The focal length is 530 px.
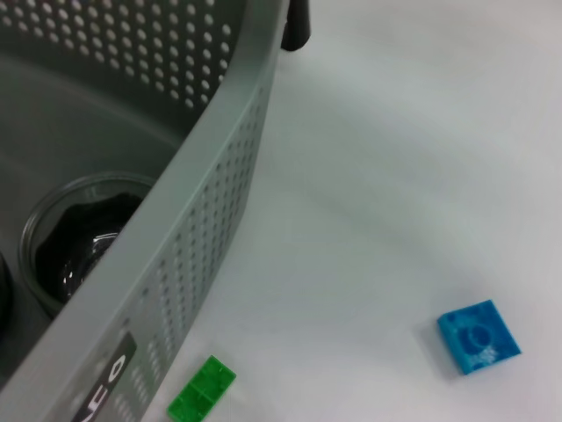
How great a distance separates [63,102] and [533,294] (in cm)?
30.5

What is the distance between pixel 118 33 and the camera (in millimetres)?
292

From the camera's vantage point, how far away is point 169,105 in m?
0.317

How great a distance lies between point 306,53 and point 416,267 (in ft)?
0.595

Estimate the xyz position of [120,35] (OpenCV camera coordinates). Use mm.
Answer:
(-84, -97, 293)

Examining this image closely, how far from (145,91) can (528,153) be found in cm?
26.0

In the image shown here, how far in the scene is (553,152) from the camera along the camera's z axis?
0.379 metres

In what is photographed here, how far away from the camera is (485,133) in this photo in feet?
1.243

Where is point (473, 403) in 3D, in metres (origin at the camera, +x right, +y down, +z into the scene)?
(0.102, 0.096, 0.276)

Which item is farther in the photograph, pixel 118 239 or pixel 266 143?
pixel 266 143

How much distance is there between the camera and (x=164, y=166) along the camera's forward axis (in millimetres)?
320

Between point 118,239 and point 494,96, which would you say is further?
point 494,96

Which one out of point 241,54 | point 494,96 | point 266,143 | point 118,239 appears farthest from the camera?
point 494,96

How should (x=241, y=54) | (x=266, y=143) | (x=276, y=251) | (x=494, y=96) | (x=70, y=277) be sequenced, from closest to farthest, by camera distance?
1. (x=241, y=54)
2. (x=70, y=277)
3. (x=276, y=251)
4. (x=266, y=143)
5. (x=494, y=96)

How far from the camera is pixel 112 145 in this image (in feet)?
1.060

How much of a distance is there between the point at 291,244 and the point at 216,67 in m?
0.107

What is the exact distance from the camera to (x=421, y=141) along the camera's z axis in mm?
366

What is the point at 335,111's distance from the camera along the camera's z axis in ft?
1.214

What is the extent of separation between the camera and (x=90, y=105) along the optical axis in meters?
0.335

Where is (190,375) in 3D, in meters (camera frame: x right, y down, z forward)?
(-0.041, 0.079, 0.263)

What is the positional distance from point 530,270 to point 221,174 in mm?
221

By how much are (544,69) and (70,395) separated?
16.74 inches

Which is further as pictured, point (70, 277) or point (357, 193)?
point (357, 193)
